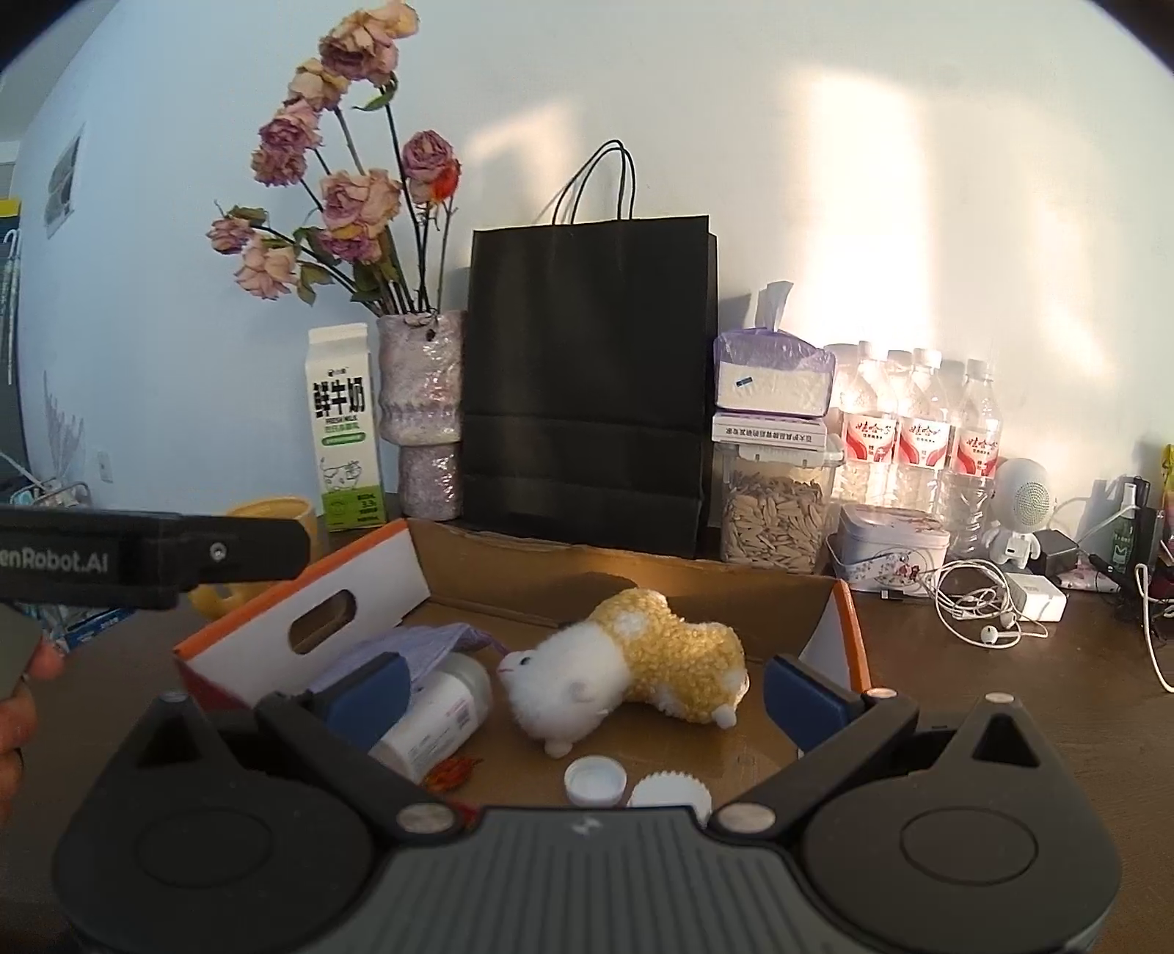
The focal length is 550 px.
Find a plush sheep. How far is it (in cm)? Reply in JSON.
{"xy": [633, 650], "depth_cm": 29.6}
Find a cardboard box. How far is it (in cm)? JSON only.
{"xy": [417, 571], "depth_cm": 42.5}
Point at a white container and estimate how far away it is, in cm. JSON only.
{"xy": [886, 548], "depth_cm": 44.5}
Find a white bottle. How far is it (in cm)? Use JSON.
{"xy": [968, 478], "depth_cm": 47.6}
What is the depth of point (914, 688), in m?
0.321
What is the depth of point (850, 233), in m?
0.473
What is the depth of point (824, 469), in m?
0.458
